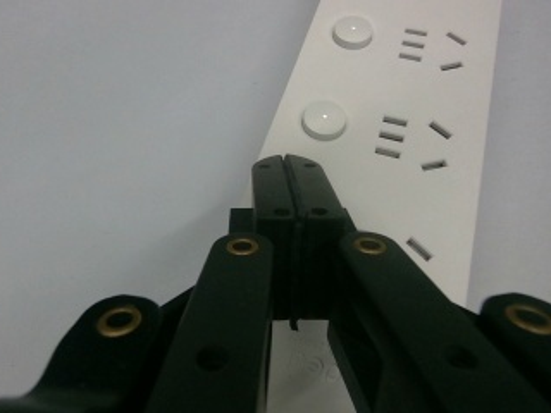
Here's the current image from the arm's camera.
Rotate this picture by 180°. Which side is the round button at (x=324, y=119) on relative to the strip, right or left?
A: right
B: left
=> A
Turn the picture a full 360 degrees. Is the strip now to the right or left of the round button at (x=324, y=119)?
A: left
B: right
=> B
